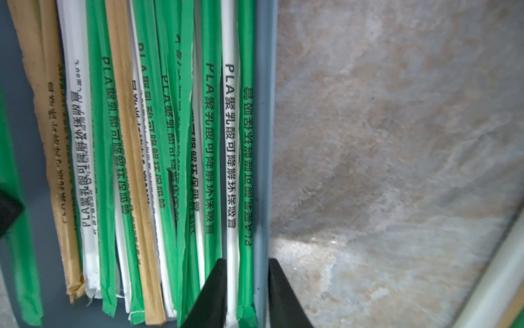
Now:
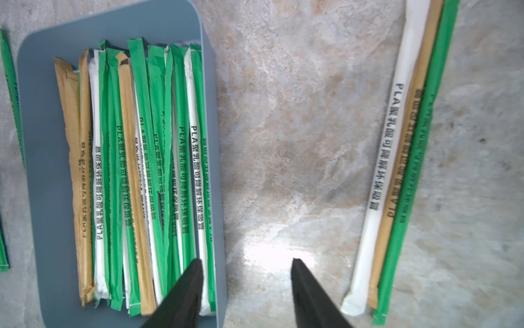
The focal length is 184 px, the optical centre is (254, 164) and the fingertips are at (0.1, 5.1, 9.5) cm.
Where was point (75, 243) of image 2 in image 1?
[55, 227]
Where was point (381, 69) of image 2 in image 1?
out of view
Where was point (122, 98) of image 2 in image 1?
[110, 8]
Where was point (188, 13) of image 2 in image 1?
out of view
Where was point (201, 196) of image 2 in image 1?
[236, 180]
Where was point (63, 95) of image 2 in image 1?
[12, 1]
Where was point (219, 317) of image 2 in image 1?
out of view
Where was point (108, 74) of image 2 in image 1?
out of view
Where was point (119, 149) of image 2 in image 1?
[108, 97]
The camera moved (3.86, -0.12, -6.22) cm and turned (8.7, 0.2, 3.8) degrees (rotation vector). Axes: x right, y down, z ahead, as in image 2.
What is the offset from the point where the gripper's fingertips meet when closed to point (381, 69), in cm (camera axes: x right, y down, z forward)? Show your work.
Match in image 1: out of view, so can't triangulate
Depth ~ 14.4 cm
Right of the camera ~ 10.0 cm
Down from the camera ~ -6.9 cm
Offset = (right, down, depth) - fingertips = (10.0, -6.9, 14.4) - (0.1, 5.1, 9.5) = (9.9, -12.0, 4.9) cm
If I closed now, would that point be between the fingertips? no
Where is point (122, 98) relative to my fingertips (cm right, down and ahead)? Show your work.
Match in image 1: (110, 8)
Lens distortion: small
With the camera's turn undone = (110, 8) rotated by (-8.7, -0.2, -3.8) degrees = (115, 59)
Disparity in y = 59 - 98 = -39 px
Pixels from centre = 59 - 164 = -105 px
Depth = (focal length * move down - pixels from centre * move ahead) / disparity = (184 * (-0.12) - (-105) * (-6.22)) / (-39) = (-22.08 - 653.1) / (-39) = -675.18 / (-39) = 17.3 cm
Right of the camera ~ -12.4 cm
Down from the camera ~ -5.7 cm
Offset = (right, down, depth) - fingertips = (-12.4, -5.7, 17.3) - (0.1, 5.1, 9.5) = (-12.5, -10.8, 7.8) cm
If I closed now, would that point be between the fingertips? no
